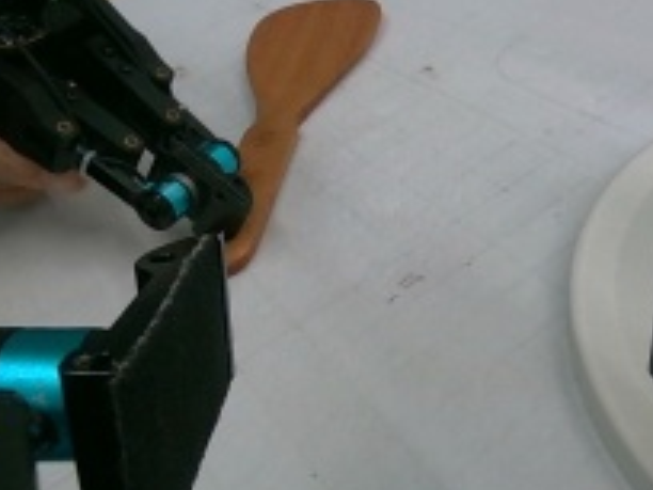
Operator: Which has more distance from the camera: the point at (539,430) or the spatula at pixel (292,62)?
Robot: the spatula at pixel (292,62)
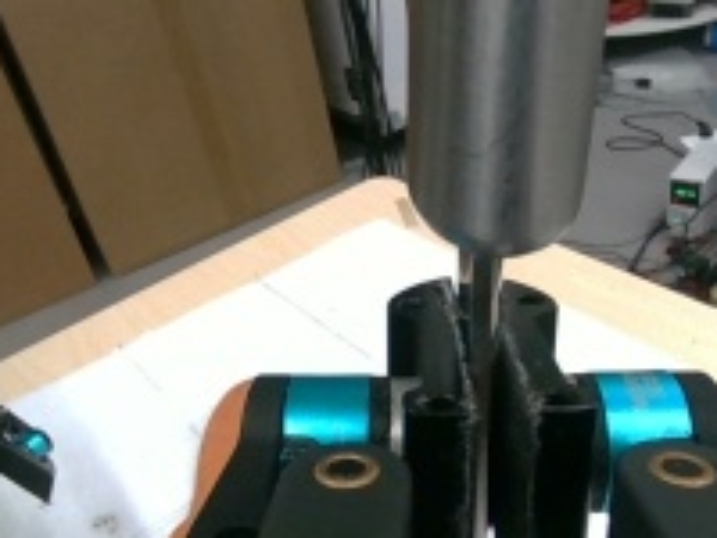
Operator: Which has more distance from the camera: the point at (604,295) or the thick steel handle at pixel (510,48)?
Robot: the point at (604,295)
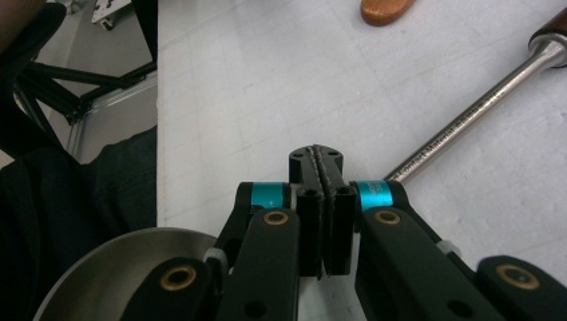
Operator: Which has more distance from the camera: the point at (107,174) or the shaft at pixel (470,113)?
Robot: the point at (107,174)
